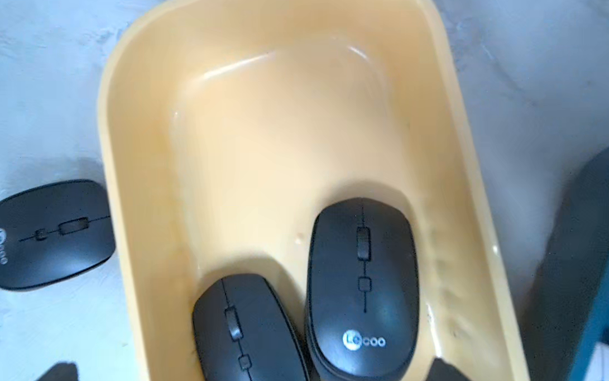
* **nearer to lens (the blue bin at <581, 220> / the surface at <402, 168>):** the blue bin at <581, 220>
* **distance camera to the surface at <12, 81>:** 243 mm
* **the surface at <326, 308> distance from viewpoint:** 201 mm
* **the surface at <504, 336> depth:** 167 mm
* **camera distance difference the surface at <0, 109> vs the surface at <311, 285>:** 39 mm
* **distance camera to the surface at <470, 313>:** 192 mm
